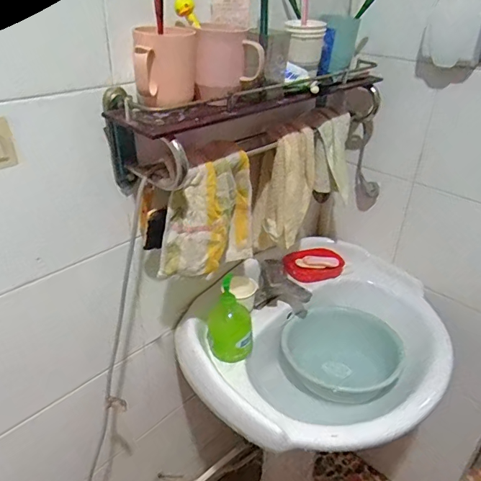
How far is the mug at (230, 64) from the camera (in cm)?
61.0
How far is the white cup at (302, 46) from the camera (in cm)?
74.4
